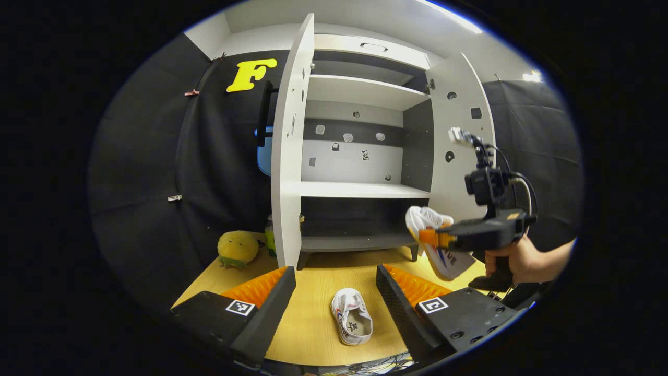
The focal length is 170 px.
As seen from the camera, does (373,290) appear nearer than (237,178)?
Yes

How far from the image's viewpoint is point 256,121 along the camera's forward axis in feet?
2.450

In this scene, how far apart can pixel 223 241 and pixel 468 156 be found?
0.837 metres

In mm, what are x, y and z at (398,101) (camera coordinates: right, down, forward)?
(290, -441, 603)

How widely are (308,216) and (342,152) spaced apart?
37.1cm

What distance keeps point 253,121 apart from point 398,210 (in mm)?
903

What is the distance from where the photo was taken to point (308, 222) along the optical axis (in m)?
0.693

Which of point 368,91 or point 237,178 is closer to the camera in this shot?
point 368,91

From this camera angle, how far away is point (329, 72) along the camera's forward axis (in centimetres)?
62.1

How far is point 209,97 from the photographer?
0.655 meters

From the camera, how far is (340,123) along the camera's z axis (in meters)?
0.726

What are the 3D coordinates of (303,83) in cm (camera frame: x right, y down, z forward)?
(-7.5, -31.2, 34.8)

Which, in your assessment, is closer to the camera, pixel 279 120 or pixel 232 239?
pixel 279 120

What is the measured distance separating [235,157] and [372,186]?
27.85 inches

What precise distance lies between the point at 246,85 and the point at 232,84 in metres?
0.107

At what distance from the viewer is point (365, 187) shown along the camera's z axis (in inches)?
24.22

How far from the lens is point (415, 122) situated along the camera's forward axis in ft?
2.016

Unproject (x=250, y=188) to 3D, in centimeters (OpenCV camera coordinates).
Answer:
(-43.3, -0.7, 80.4)

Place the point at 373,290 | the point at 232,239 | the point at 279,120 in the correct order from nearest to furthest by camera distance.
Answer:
the point at 279,120
the point at 373,290
the point at 232,239

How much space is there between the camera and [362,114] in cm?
72.0

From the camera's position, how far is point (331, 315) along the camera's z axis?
1.047ft

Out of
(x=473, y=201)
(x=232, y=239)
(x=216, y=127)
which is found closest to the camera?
(x=473, y=201)

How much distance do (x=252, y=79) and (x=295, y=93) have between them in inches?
31.01
